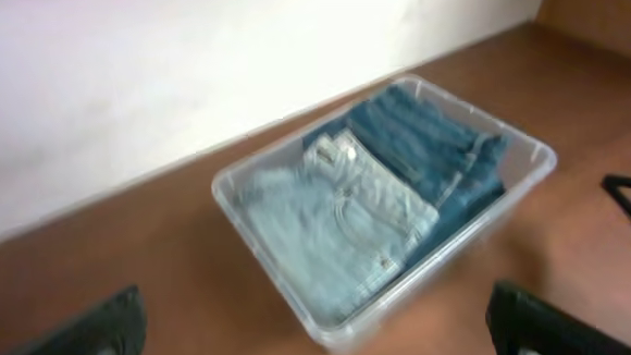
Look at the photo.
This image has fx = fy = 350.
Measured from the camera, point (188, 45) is 0.59 meters away.
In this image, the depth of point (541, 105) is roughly 0.73 meters.
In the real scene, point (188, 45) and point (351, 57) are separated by 0.35 meters, point to point.
